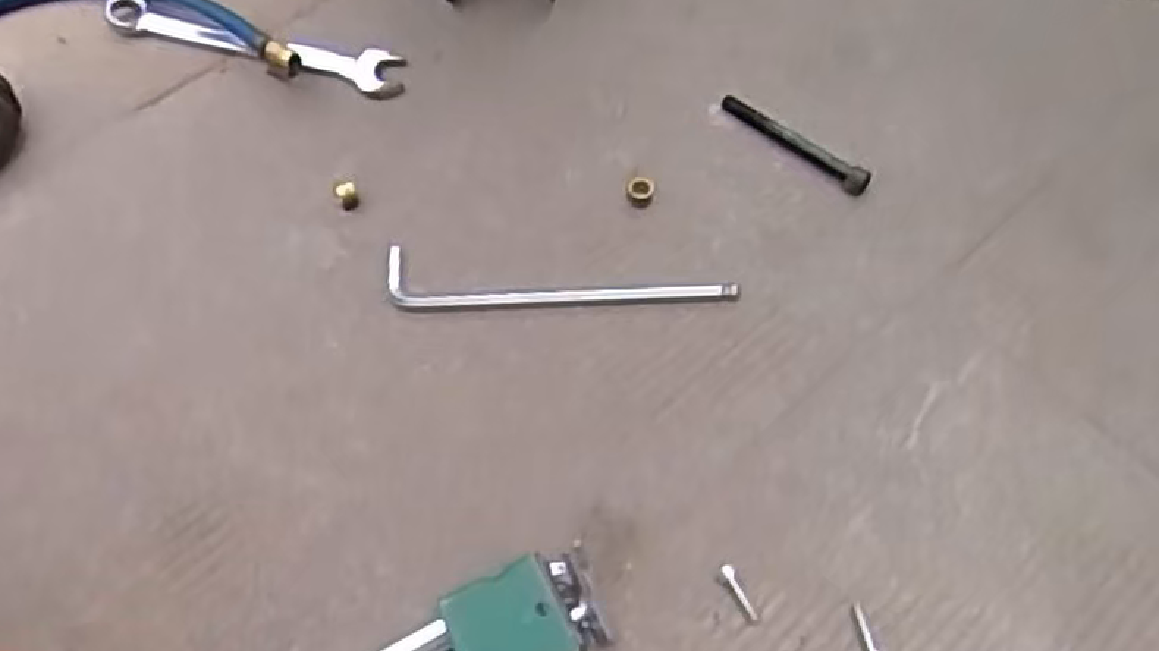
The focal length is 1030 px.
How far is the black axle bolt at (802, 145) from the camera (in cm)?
59.5
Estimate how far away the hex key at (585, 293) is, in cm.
54.9
